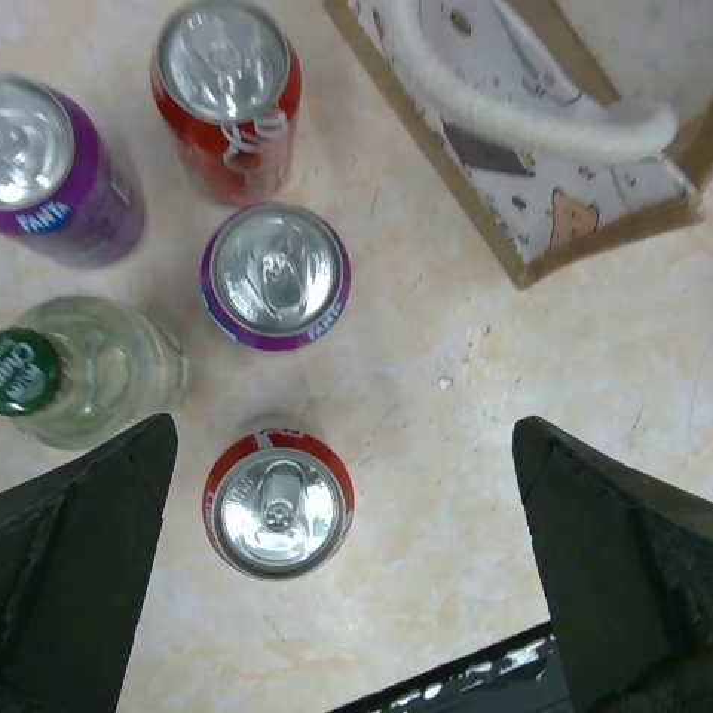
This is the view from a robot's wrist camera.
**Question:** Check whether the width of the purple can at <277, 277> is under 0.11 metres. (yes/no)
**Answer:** yes

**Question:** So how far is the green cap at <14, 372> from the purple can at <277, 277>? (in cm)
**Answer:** roughly 10.4 centimetres

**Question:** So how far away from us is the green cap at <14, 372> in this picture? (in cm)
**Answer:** roughly 17.2 centimetres

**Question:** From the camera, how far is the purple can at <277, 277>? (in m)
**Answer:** roughly 0.238 metres

